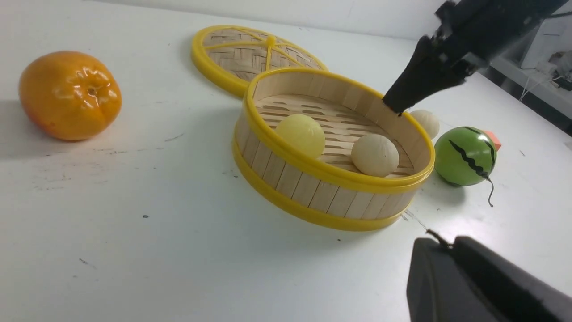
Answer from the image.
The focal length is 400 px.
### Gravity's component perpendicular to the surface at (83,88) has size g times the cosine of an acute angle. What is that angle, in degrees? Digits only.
51

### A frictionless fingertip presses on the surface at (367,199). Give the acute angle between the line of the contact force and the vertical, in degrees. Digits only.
89

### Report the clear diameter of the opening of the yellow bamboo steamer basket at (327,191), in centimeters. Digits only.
20.6

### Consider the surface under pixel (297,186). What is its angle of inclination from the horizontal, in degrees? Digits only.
87

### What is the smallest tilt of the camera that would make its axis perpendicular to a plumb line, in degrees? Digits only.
34

